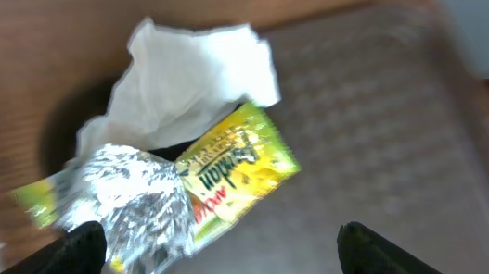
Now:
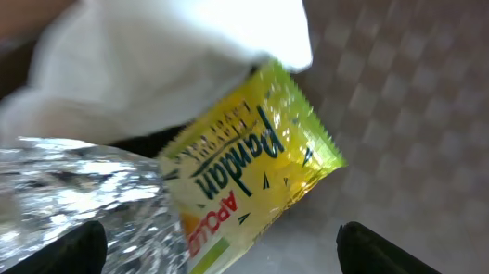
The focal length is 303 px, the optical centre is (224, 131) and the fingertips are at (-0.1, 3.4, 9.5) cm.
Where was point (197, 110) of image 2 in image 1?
[200, 132]
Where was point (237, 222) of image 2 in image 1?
[226, 206]
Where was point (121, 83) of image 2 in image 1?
[153, 112]
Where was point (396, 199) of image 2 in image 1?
[336, 194]
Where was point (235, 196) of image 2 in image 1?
[225, 189]
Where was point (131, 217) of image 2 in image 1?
[156, 201]
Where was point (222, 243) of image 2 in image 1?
[216, 219]
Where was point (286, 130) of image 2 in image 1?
[260, 145]
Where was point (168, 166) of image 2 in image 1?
[182, 167]
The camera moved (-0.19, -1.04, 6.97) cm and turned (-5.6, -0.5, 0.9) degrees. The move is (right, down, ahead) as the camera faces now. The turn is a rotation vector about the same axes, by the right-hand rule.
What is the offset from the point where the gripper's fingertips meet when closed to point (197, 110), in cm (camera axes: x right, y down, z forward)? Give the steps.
Same point in image 1: (200, 132)
Lens distortion: small
Corrected for the turn = (200, 132) rotated by (5.6, 0.5, -0.9) degrees = (202, 103)
Shift in y = 103 - 110 = -7 px, too small to triangulate
Depth ~ 12.9 cm
Right of the camera = (x - centre x) * depth / focal length = (197 - 224) * 12.9 / 303 = -1.1 cm
Down from the camera = (y - centre y) * depth / focal length = (110 - 131) * 12.9 / 303 = -0.9 cm
Offset = (right, down, depth) - fingertips = (-1.1, -0.9, 12.9) - (-0.1, 3.4, 9.5) = (-1.0, -4.3, 3.4) cm
Between the fingers? no
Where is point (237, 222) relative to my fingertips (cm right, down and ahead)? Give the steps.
Same point in image 1: (226, 206)
Lens distortion: small
Corrected for the turn = (226, 206) rotated by (5.6, 0.5, -0.9) degrees = (230, 175)
Shift in y = 175 - 222 = -47 px
Pixels from centre = 175 - 131 = 44 px
Depth = (focal length * move down - pixels from centre * move ahead) / shift = (303 * (-1.04) - 44 * 6.97) / (-47) = (-315.12 - 306.68) / (-47) = -621.8 / (-47) = 13.2 cm
Right of the camera = (x - centre x) * depth / focal length = (237 - 224) * 13.2 / 303 = 0.6 cm
Down from the camera = (y - centre y) * depth / focal length = (222 - 131) * 13.2 / 303 = 4.0 cm
Offset = (right, down, depth) - fingertips = (0.6, 4.0, 13.2) - (-0.1, 3.4, 9.5) = (0.7, 0.6, 3.7) cm
Between the fingers? no
